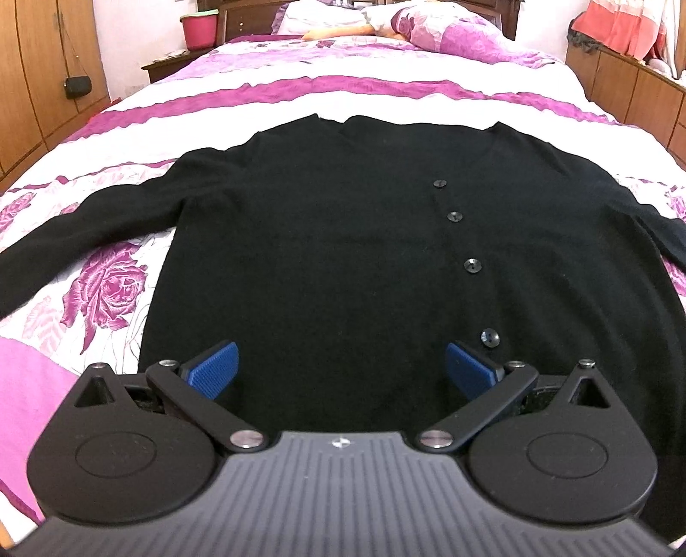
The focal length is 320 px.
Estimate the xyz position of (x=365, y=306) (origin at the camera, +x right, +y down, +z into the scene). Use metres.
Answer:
(0.013, 0.022, 0.186)

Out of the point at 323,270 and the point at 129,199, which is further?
the point at 129,199

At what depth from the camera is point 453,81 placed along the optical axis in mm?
579

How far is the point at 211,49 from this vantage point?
1428mm

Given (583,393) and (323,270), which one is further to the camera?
(323,270)

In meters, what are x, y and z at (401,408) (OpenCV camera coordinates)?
(0.029, 0.068, 0.144)

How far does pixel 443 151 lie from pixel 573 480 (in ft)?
1.12

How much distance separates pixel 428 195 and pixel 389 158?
0.07 m

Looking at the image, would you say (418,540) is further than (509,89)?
No

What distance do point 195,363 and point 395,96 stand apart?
0.50 m

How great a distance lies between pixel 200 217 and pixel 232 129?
21.1 cm

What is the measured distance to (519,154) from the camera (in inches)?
13.17

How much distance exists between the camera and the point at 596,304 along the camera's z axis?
17.8 centimetres

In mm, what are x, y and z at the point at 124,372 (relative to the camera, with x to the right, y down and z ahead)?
(-132, 63, 154)

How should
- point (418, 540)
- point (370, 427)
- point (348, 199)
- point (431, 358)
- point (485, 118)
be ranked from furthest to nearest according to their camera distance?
point (485, 118), point (348, 199), point (431, 358), point (370, 427), point (418, 540)

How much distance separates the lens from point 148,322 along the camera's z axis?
17.4 centimetres

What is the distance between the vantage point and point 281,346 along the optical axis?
0.17 meters

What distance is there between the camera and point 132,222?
222mm

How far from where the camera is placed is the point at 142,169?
32.8 centimetres

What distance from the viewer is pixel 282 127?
0.37 meters

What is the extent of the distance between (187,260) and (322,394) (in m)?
0.14

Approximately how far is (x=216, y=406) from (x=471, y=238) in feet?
0.68

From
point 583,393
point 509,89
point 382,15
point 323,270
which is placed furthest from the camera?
point 382,15
